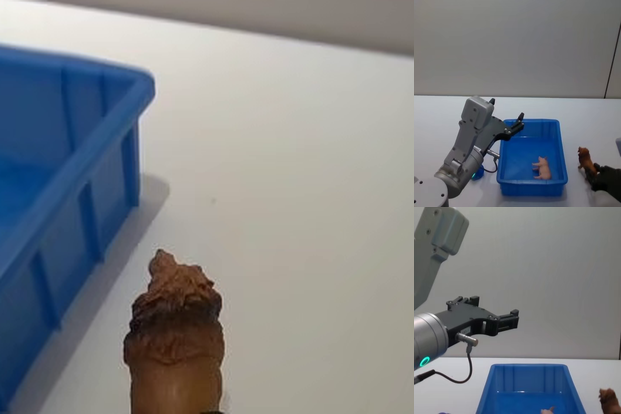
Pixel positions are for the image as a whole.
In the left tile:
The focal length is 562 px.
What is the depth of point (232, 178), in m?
0.338
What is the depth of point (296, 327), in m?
0.262
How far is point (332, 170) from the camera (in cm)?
34.0
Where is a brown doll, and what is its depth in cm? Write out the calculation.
Pixel: (173, 353)
Endpoints: (130, 398), (221, 398)
Span in pixels = 221 - 130 = 91 px
Real span ~ 2.8 cm
Distance from the camera = focal length * real span / span in pixels = 562 * 2.8 / 91 = 17.3 cm
